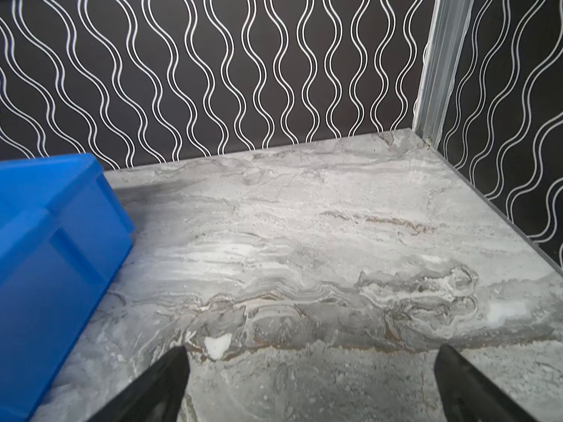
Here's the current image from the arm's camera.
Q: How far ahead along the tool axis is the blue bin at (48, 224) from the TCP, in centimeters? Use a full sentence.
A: The forward distance from the fingertips along the gripper's pointing direction to the blue bin at (48, 224) is 8.9 centimeters.
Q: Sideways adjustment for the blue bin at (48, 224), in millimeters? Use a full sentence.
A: The left/right displacement of the blue bin at (48, 224) relative to the tool tip is 174 millimeters left.
